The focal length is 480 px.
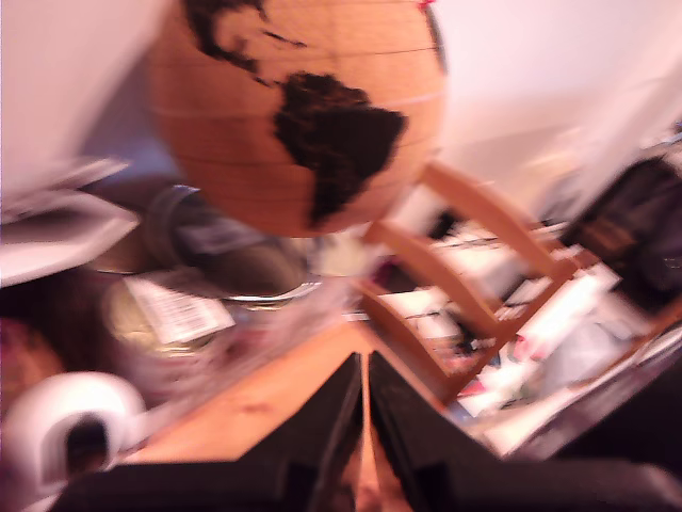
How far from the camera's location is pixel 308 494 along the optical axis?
2.63 inches

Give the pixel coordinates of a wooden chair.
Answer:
[459,277]

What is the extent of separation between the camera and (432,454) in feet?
0.262

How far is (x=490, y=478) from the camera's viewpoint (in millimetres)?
54

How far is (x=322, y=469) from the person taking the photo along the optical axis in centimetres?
7.6

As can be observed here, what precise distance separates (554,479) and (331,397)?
5.6 centimetres

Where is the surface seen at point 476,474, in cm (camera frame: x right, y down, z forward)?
(1.5, 2.5, 5.5)

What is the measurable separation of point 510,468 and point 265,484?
0.028 m

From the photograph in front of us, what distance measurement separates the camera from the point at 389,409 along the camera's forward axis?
0.319 ft

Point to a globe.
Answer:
[298,106]

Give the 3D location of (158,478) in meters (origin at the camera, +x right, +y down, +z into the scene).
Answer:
(-0.022, 0.026, 0.056)

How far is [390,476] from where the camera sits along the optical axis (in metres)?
0.096

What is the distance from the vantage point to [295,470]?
0.062 meters

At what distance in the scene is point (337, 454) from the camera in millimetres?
88
